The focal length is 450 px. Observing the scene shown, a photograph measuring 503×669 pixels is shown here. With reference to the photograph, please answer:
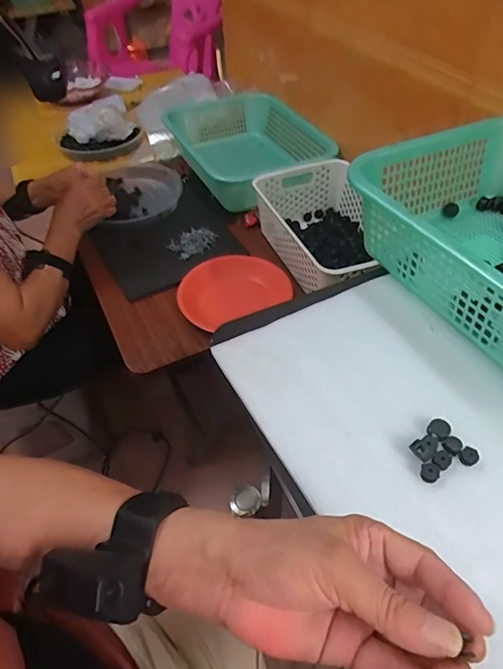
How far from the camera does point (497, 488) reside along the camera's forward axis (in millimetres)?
337

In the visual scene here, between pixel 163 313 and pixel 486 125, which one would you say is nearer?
pixel 486 125

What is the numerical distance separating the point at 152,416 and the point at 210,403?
0.796 ft

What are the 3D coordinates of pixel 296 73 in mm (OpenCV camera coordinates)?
(131, -767, 1327)

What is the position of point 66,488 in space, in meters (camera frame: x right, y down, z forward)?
(-0.131, 0.110, 0.314)

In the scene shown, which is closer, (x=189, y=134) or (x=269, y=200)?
(x=269, y=200)

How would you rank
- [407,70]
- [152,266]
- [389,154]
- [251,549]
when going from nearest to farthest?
[251,549] → [389,154] → [152,266] → [407,70]

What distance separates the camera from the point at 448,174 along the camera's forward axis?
1.860ft

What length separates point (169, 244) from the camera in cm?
89.0

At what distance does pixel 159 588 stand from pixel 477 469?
251 millimetres

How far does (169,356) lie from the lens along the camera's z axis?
70.4cm

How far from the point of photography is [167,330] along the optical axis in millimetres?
703

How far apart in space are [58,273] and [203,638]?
0.581 m

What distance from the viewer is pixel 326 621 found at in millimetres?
248

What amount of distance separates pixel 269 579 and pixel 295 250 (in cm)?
61.9

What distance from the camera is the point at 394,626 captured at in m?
0.211

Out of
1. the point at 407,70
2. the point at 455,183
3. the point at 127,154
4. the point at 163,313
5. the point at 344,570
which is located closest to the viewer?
the point at 344,570

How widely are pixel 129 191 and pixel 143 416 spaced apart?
2.045 feet

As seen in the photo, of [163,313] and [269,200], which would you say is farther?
[269,200]

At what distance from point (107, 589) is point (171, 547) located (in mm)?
47

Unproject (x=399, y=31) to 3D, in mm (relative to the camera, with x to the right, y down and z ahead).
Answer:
(430, -883, 1321)

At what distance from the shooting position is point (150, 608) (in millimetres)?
271

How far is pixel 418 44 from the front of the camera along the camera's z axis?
52.99 inches
